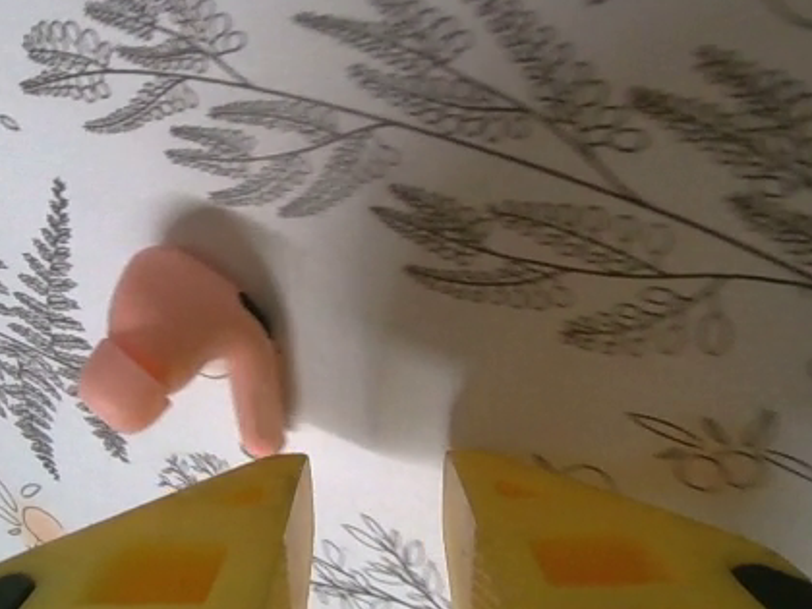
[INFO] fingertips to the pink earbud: 32mm.
